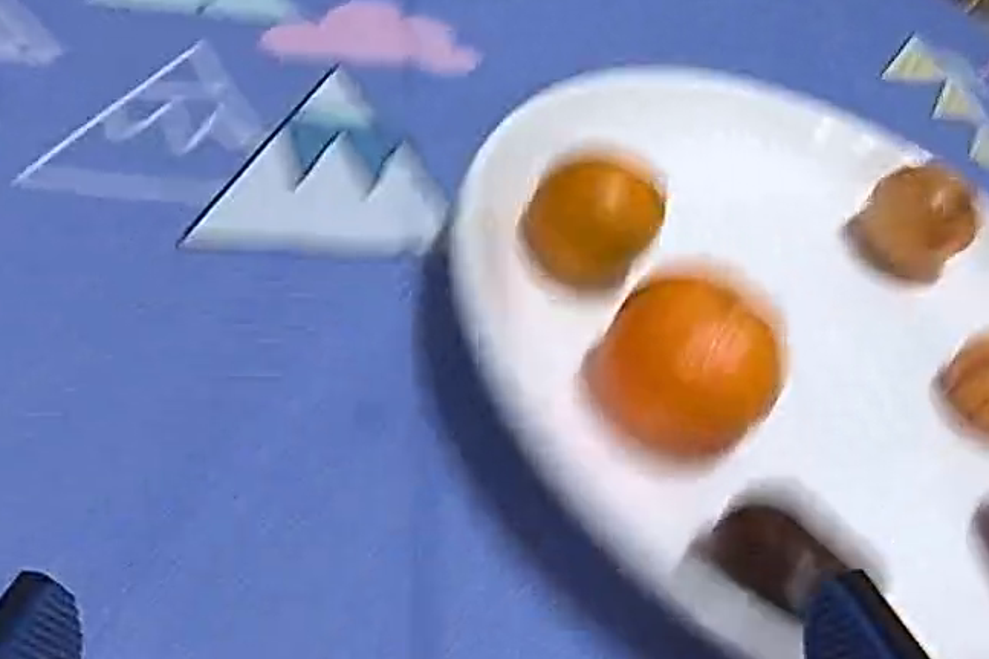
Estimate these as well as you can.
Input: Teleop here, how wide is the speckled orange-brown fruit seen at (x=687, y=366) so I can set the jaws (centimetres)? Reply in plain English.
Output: The span of the speckled orange-brown fruit seen at (x=687, y=366) from edge to edge is 4.5 cm.
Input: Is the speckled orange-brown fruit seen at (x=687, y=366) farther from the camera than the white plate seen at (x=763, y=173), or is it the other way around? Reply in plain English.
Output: Checking the speckled orange-brown fruit seen at (x=687, y=366) against the white plate seen at (x=763, y=173), the farther from the camera turns out to be the white plate.
